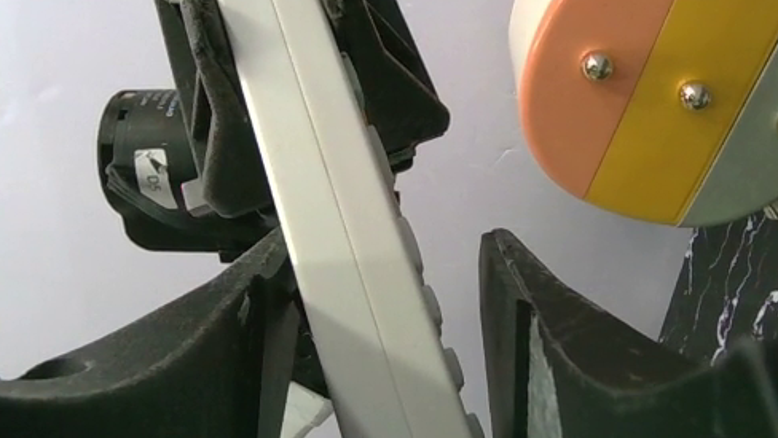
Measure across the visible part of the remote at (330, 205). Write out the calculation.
True size: about 1.9 cm
Opposite edges: (281, 221), (392, 186)
Apparent size = sqrt((392 - 281)^2 + (221 - 186)^2) = 116 px
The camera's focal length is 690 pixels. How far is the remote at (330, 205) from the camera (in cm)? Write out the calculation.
Depth = focal length * true size / apparent size = 690 * 1.9 / 116 = 11.3 cm
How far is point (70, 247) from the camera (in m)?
0.703
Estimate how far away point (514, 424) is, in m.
0.109
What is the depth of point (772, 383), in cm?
3.7
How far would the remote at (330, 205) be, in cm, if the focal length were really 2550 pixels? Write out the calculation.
Depth = focal length * true size / apparent size = 2550 * 1.9 / 116 = 41.8 cm
